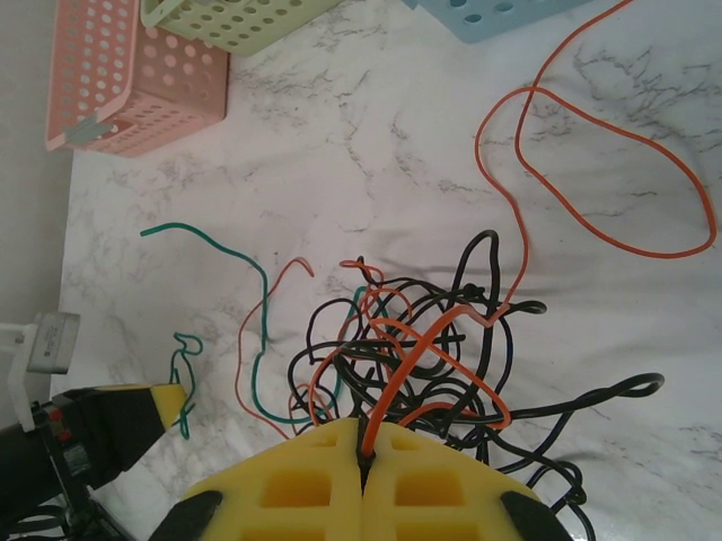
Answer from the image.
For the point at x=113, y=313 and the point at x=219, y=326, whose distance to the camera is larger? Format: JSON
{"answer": "point at x=113, y=313"}
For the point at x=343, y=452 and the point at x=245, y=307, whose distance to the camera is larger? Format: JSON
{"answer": "point at x=245, y=307"}
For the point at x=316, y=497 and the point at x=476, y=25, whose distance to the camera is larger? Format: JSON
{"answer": "point at x=476, y=25"}
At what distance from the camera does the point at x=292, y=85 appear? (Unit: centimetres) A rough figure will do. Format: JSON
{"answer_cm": 33}
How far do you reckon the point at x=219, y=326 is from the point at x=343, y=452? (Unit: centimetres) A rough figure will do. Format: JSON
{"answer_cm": 31}
